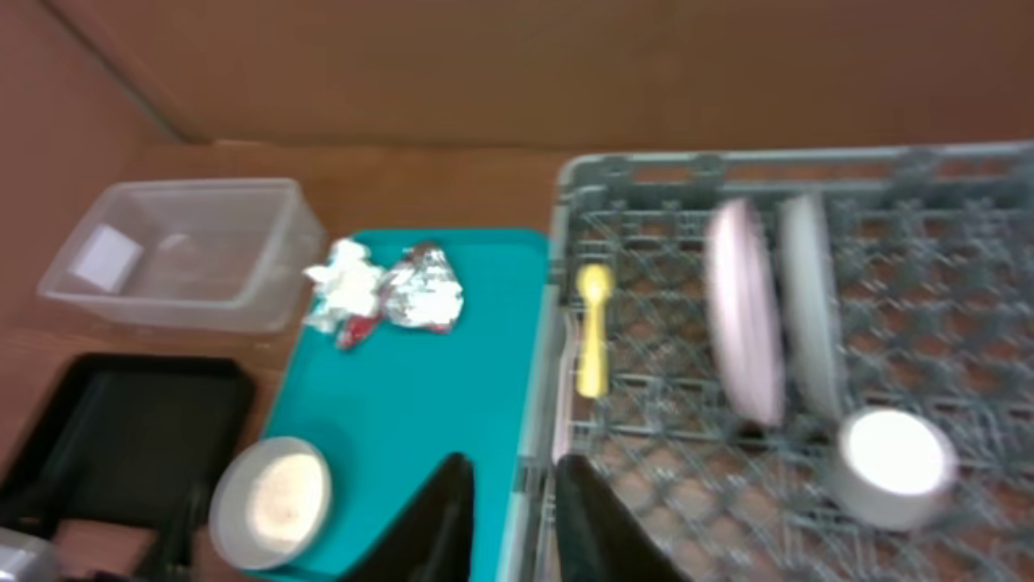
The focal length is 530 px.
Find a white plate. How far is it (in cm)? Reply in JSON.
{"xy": [813, 322], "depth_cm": 34.5}
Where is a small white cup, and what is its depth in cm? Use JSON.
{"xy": [895, 463], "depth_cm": 34.4}
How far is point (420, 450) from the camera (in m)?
0.546
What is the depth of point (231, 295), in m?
0.718
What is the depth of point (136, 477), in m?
0.604
